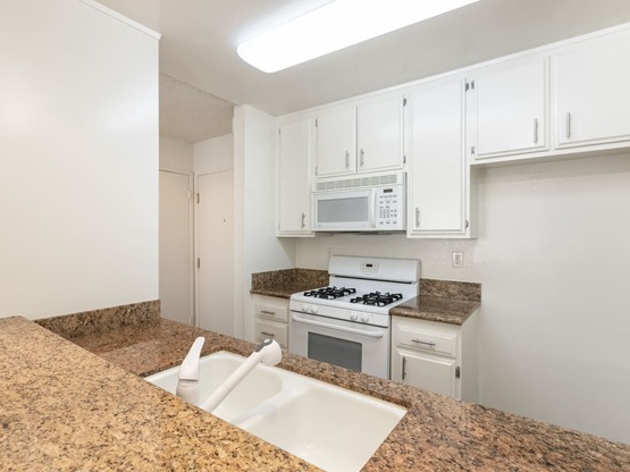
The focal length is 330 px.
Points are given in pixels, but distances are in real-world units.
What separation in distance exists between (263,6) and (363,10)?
455 millimetres

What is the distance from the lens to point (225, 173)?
365 centimetres

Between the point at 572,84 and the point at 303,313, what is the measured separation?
82.6 inches

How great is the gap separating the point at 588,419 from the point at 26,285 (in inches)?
119

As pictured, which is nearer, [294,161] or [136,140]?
[136,140]

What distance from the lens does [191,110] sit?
2865mm

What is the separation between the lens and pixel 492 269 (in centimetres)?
235

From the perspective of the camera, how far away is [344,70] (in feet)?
7.05

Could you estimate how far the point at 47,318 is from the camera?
1.31 metres

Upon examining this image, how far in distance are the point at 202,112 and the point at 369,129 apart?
1.52m

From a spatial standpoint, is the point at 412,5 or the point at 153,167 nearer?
the point at 412,5

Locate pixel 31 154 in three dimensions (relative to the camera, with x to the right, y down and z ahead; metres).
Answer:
(-1.15, -0.33, 1.28)

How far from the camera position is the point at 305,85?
2354mm

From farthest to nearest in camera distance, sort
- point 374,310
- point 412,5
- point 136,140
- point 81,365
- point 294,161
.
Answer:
point 294,161
point 374,310
point 136,140
point 412,5
point 81,365

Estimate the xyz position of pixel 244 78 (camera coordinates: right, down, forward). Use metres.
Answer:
(-0.49, -1.08, 2.24)

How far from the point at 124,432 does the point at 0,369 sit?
0.45m

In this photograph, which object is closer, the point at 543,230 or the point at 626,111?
the point at 626,111

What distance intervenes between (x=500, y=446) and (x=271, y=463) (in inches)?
17.9

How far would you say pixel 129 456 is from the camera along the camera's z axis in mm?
425

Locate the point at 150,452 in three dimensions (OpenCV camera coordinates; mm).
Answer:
(-225, 294, 437)

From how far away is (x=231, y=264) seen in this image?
3586 mm

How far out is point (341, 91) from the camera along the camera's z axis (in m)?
2.46

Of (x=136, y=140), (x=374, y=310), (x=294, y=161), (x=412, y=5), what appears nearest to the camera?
(x=412, y=5)
